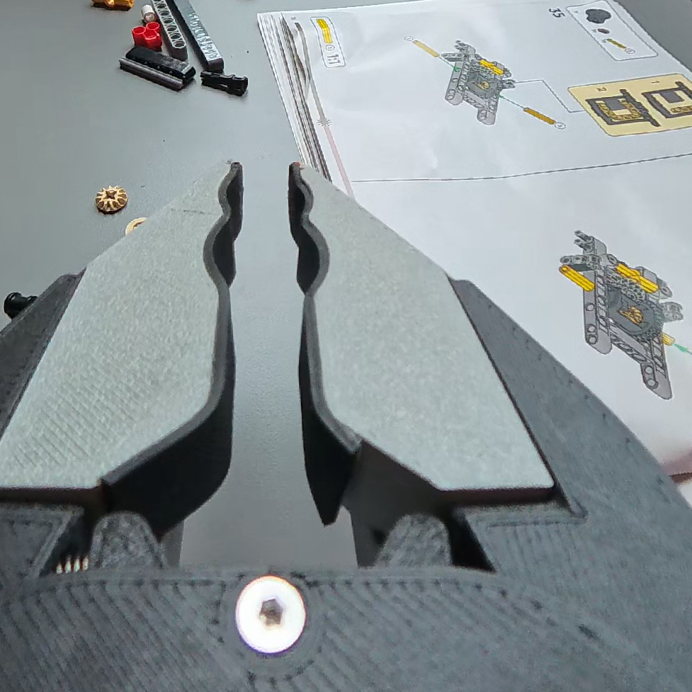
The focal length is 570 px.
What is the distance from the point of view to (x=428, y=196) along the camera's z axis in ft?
0.739

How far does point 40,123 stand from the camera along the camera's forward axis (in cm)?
23.4

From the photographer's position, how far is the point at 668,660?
62 mm

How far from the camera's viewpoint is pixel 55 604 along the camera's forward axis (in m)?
0.053

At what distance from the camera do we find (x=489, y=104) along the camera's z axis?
10.37 inches

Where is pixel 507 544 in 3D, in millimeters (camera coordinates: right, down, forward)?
(16, 19, 68)

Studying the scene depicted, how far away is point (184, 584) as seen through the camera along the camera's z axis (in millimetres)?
56

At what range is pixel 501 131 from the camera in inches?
9.97

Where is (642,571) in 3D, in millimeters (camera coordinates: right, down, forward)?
(28, 21, 68)

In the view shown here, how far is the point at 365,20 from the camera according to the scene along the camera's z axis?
285 mm

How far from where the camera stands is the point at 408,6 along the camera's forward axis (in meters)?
0.302

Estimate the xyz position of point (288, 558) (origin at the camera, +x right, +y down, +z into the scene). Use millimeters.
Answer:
(-18, 54, 169)
